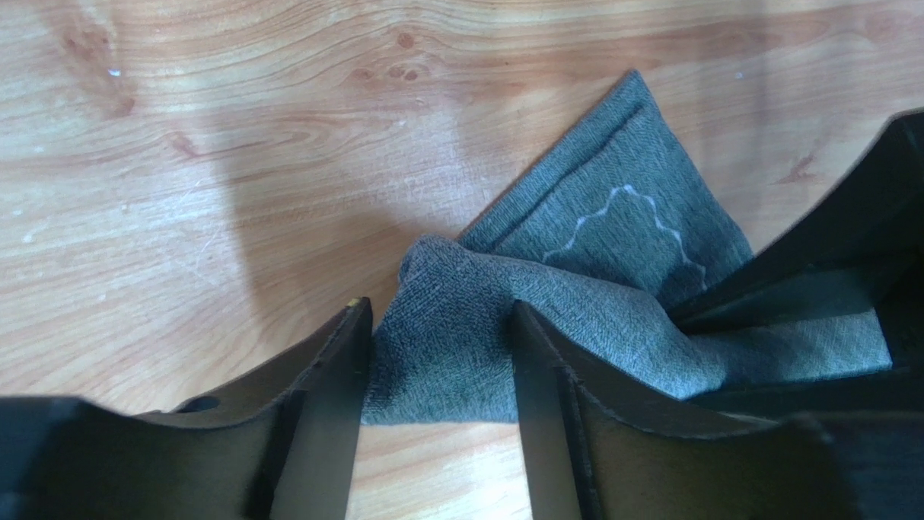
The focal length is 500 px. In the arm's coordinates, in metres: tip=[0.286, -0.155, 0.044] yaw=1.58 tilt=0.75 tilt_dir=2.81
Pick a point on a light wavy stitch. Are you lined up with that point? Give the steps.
Light wavy stitch: pixel (624, 188)
Spot straight below the gripper: (441, 313)
Offset right in the image: about 0.085 m
Offset up in the image: about 0.035 m
Image right, in the arm's axes = (cos(yaw), sin(yaw)) = (cos(1.58), sin(1.58)) = (-0.009, 1.000)
Image up, in the arm's axes = (-sin(yaw), cos(yaw)) = (-1.000, -0.009)
Move = offset right * image right + offset up * image up = 0.085 * (-0.009, 1.000) + 0.035 * (-1.000, -0.009) = (-0.036, 0.085) m
New position = tip + move = (0.286, -0.155) + (-0.036, 0.085) = (0.250, -0.070) m
Distance to move = sqrt((-0.036)^2 + 0.085^2) = 0.092 m
Lined up (within 0.02 m)? 0.092 >= 0.02, so no
